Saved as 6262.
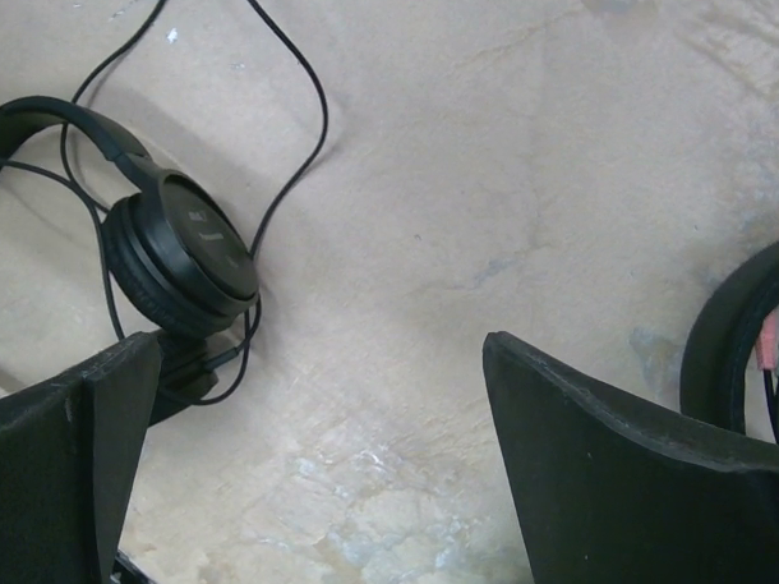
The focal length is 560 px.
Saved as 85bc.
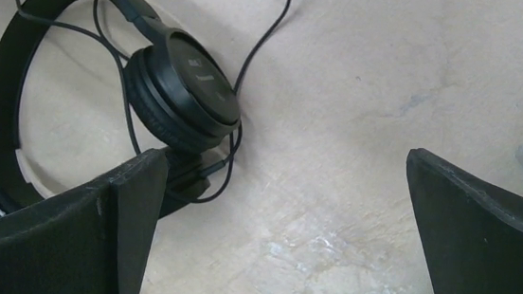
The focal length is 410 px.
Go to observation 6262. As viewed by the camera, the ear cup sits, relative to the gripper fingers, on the left.
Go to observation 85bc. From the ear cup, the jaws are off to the right as seen in the photo.
